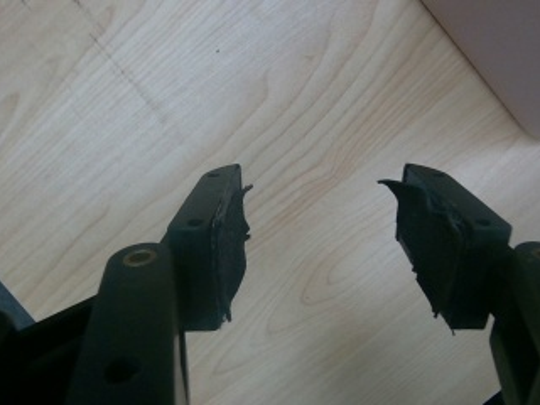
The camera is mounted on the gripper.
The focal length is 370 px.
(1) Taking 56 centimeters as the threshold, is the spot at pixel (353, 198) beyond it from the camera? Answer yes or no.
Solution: no
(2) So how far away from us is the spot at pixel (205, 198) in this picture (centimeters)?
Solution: 9.4 centimeters
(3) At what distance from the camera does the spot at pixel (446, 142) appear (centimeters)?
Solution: 22.5 centimeters
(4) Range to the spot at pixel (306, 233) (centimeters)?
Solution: 23.6 centimeters
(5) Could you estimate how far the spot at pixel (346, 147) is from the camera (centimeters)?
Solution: 23.1 centimeters
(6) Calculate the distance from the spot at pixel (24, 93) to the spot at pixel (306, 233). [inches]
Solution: 8.0 inches
